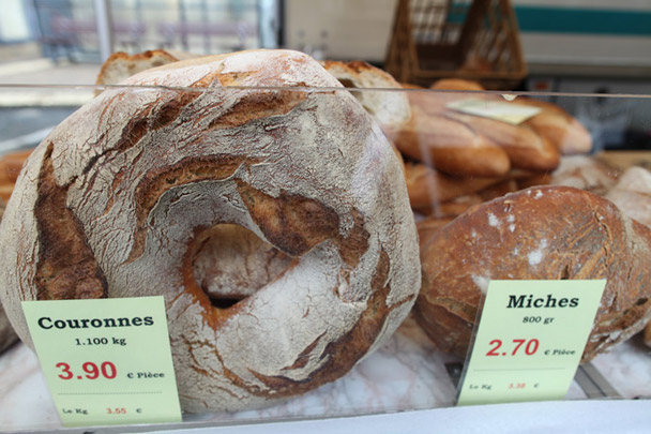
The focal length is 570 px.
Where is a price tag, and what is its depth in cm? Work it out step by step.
Pixel: (106, 359)
Edge pixels: (23, 304), (180, 408)
Size in the image = √((180 - 23)² + (408 - 304)²) = 188 px
Actual size ≈ 13.0 cm
Distance = focal length × actual size / size in the image = 570 × 13.0 / 188 = 39.4 cm
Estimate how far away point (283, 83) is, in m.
0.347
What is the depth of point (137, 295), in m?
0.391
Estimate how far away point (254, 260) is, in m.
0.442
